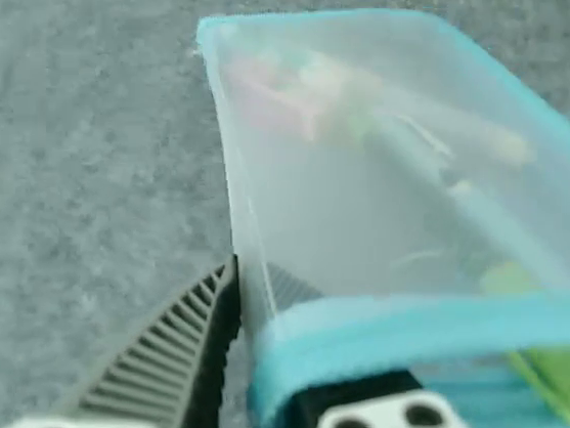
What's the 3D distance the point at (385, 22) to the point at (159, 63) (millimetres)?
The real-world distance between the point at (385, 22) and the point at (159, 63) is approximately 115 mm.

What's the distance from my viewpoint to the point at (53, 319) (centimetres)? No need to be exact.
Along the camera's viewing axis, the point at (53, 319) is 22 cm out.

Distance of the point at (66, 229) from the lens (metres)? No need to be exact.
The point at (66, 229) is at a depth of 0.23 m.

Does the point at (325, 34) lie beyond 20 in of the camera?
Nope

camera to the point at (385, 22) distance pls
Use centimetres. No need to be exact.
Seen from the camera, the point at (385, 22) lies at a depth of 23 cm.

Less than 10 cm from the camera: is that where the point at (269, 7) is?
Nope

